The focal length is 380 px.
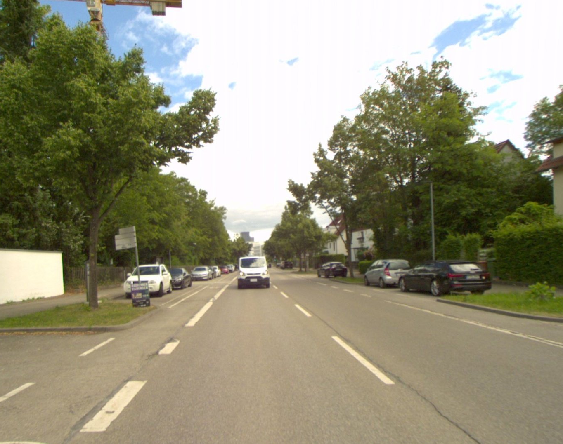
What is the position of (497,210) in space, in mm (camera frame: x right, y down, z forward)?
(12717, -536, 24288)

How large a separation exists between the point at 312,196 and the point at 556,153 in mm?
14283

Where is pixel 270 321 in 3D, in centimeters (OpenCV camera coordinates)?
(-35, 279, 1026)

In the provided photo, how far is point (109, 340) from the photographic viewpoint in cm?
794

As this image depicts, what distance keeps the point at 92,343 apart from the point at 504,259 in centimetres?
1788

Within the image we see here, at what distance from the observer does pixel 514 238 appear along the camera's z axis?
695 inches

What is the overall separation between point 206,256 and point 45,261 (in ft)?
182

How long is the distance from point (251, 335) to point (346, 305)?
6.03 m

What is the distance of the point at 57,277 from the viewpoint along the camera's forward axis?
18365 millimetres

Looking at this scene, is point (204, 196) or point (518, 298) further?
point (204, 196)

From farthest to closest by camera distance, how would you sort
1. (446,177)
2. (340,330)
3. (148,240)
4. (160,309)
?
(148,240) > (446,177) > (160,309) > (340,330)

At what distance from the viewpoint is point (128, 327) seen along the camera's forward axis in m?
9.03

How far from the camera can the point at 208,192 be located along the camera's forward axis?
62.7m

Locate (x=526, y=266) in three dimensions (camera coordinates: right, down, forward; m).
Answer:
(10.27, 2.02, 17.17)

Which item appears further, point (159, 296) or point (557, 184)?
point (557, 184)

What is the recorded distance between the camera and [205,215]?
7529 centimetres

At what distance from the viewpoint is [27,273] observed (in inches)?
617

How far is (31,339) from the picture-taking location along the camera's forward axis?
8069 millimetres

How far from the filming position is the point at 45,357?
6.51 metres

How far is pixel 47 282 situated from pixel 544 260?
873 inches

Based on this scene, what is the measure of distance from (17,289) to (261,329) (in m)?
12.5

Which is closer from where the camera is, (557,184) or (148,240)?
(557,184)

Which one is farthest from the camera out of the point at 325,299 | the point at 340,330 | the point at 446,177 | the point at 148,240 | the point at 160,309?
the point at 148,240
